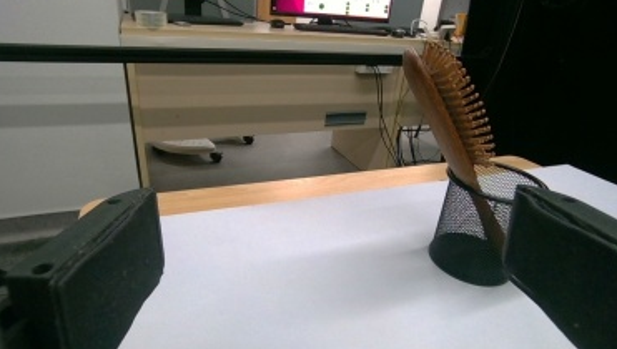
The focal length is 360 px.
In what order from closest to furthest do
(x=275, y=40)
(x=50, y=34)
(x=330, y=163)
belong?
(x=50, y=34), (x=275, y=40), (x=330, y=163)

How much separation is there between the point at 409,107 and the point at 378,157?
29.7 cm

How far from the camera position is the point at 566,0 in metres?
1.337

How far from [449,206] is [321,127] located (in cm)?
132.6

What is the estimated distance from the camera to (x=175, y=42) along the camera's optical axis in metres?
1.215

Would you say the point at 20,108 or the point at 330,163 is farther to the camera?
the point at 330,163

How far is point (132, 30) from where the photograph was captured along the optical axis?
117.3 cm

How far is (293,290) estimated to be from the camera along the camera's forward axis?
32.2 cm

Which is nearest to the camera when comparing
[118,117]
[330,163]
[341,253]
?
[341,253]

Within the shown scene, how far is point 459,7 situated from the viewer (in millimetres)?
4778

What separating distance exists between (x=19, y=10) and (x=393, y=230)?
126.5cm

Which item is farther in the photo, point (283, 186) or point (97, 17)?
point (97, 17)

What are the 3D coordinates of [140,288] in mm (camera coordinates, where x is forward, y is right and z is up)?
(79, -38, -26)

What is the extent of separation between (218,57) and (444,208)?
87.2 centimetres

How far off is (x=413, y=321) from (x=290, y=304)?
104 millimetres

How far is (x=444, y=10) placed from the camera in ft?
15.602

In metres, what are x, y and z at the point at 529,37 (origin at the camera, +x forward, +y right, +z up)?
(1.392, 0.838, 0.520)

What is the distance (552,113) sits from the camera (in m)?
1.462

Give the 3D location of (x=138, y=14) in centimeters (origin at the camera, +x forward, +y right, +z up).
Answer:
(119.1, -57.4, 54.3)

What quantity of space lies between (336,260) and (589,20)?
148.8 cm

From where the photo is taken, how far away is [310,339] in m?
0.275

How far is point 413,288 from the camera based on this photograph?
0.340 metres
